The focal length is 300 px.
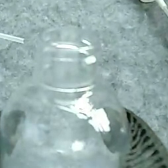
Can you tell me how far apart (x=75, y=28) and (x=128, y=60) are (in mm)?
44

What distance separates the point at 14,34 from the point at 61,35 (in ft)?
0.10

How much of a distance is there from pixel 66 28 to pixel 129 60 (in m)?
0.05

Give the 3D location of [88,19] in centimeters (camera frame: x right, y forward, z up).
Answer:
(0.3, 21.3, 4.7)

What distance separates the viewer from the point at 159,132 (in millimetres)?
188

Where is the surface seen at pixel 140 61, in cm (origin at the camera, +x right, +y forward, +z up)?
(3.8, 20.6, 1.6)

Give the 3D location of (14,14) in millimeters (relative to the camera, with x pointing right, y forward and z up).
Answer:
(-49, 203, 48)

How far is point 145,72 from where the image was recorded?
0.20 m

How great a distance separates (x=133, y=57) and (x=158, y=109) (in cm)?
3.9

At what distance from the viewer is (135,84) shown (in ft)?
0.65

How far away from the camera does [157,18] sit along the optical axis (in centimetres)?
22.6

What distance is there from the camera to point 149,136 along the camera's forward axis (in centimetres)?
11.2

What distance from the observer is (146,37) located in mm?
216

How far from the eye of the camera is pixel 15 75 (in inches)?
7.31

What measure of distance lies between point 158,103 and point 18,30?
0.10 meters

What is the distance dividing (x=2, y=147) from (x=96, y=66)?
0.10 m

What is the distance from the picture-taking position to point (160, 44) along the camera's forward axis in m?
0.22

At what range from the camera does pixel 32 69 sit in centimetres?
19.0
